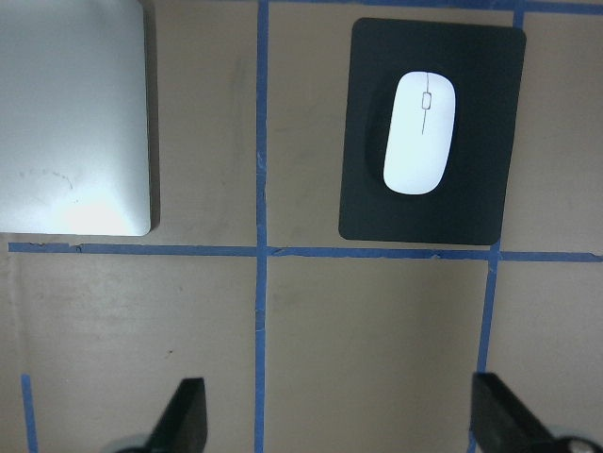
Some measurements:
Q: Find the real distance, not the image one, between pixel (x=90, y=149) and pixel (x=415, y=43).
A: ~12.5 inches
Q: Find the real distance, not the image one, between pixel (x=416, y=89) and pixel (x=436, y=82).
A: ~0.8 inches
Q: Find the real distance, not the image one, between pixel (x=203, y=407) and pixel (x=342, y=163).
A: ~12.4 inches
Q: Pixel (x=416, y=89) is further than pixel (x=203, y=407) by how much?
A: ~9.9 inches
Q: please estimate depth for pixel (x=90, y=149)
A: ~16.1 inches
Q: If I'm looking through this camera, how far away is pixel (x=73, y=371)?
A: ~18.0 inches
